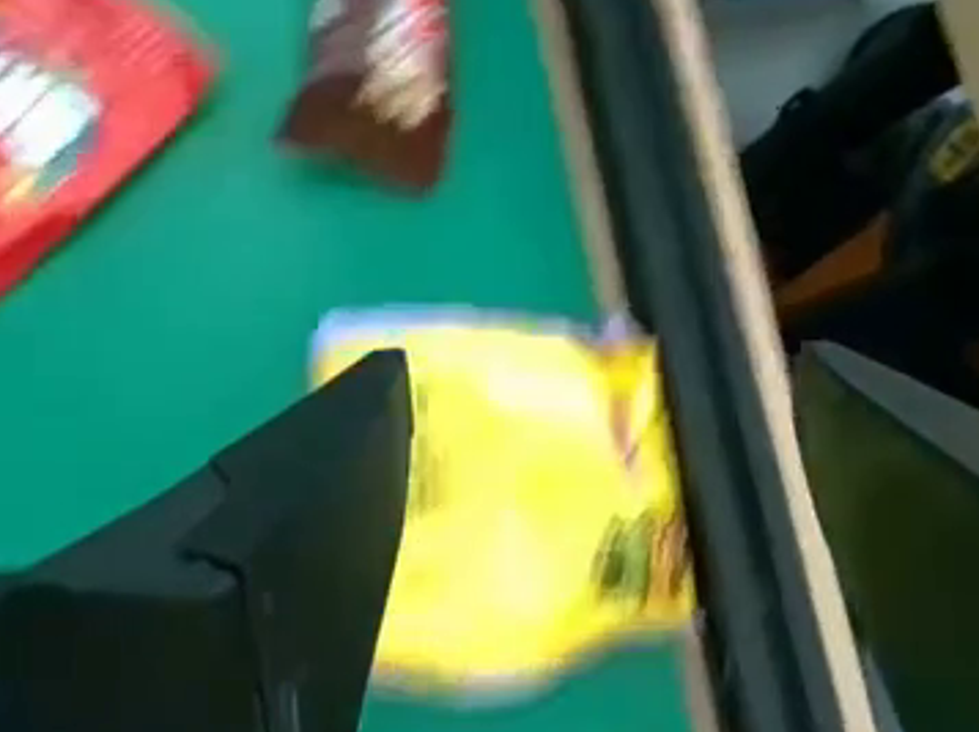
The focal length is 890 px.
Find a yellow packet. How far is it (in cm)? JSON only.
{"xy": [503, 500], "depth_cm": 17.8}
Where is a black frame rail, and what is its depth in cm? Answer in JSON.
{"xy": [640, 226], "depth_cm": 20.7}
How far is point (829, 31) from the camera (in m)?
1.184
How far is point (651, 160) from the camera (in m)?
0.211
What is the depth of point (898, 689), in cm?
8.4
